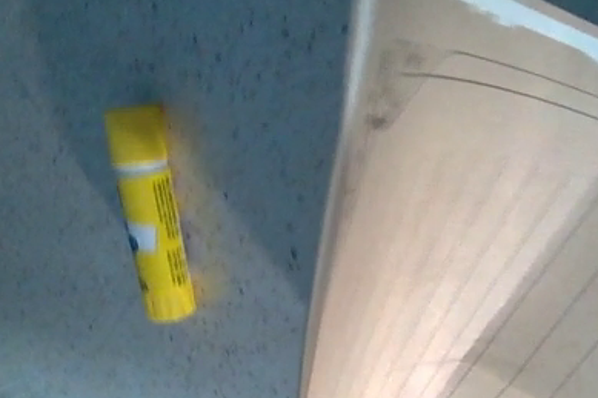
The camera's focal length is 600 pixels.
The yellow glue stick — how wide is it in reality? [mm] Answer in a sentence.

From the image, the width of the yellow glue stick is estimated at 23 mm.

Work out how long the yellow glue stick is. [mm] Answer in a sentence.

The object referred to as the yellow glue stick is roughly 100 mm long.

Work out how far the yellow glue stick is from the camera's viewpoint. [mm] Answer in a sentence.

From the lens, the yellow glue stick is about 259 mm away.

